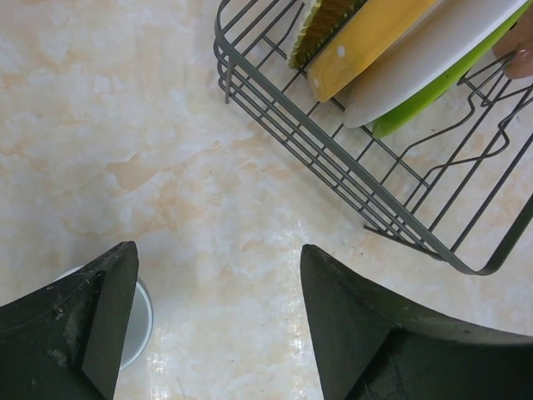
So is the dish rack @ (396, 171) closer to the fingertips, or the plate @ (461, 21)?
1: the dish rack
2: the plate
2
